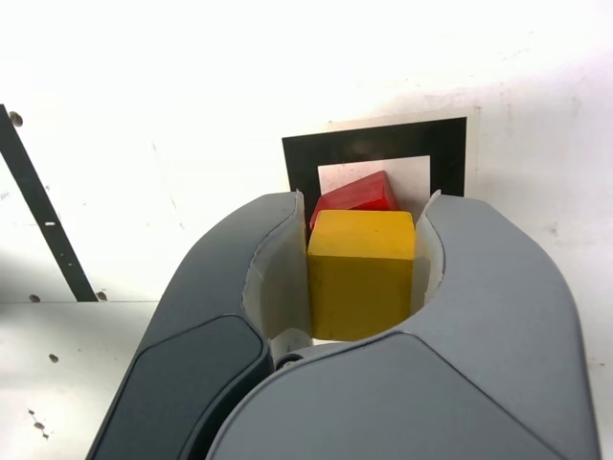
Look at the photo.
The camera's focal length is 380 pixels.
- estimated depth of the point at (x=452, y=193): 208 mm.
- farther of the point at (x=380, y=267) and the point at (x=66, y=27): The point at (x=66, y=27).
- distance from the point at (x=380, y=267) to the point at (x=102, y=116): 195 mm.
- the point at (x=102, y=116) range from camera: 222 mm.
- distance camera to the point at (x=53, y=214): 261 mm.
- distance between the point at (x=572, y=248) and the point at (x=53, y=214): 334 mm.
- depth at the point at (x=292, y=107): 202 mm.
